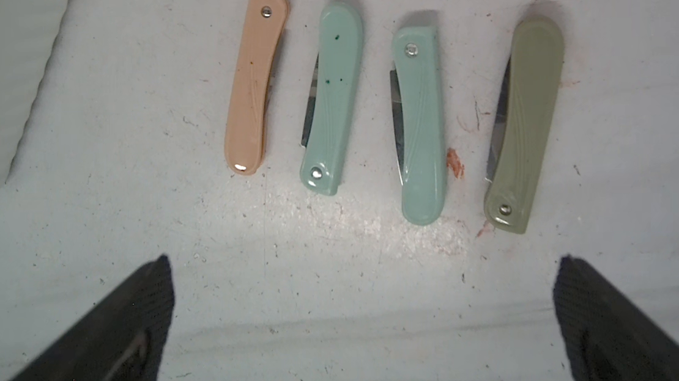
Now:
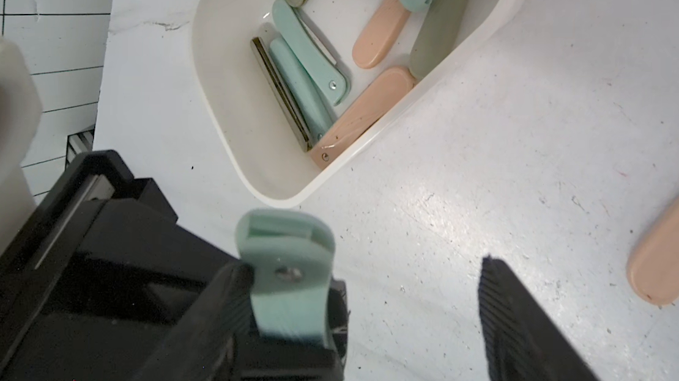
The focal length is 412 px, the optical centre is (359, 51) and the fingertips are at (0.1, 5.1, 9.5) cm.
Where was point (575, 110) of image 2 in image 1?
[157, 42]
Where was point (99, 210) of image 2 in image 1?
out of view
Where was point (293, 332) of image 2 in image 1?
out of view
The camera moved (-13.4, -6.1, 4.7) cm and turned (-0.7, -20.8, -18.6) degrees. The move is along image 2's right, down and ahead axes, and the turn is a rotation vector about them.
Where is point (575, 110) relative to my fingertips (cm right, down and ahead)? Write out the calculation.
Same point in image 1: (157, 42)
Lens distortion: small
With the camera's turn undone = (157, 42) rotated by (0.7, 20.8, 18.6) degrees = (331, 3)
Parallax in x = 331 - 575 = -244 px
Pixels from centre = 331 - 359 = -28 px
Depth = (focal length * move right - pixels from centre * move ahead) / parallax = (412 * (-13.4) - (-28) * 4.7) / (-244) = (-5520.8 - (-131.6)) / (-244) = -5389.2 / (-244) = 22.1 cm
Right of the camera ~ 11.6 cm
Down from the camera ~ 3.0 cm
From the fingertips = (right, down, depth) - fingertips = (11.6, 3.0, 22.1) - (0.1, 5.1, 9.5) = (11.5, -2.1, 12.6) cm
If I closed now, would that point be between the fingertips? no
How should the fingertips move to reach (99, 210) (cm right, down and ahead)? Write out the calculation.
Same point in image 1: out of view, so can't triangulate
Depth by eye ~ 13.0 cm
Right of the camera ~ -8.2 cm
Down from the camera ~ 4.7 cm
From the fingertips = (right, down, depth) - fingertips = (-8.2, 4.7, 13.0) - (0.1, 5.1, 9.5) = (-8.3, -0.4, 3.5) cm
If I closed now, would that point be between the fingertips? no
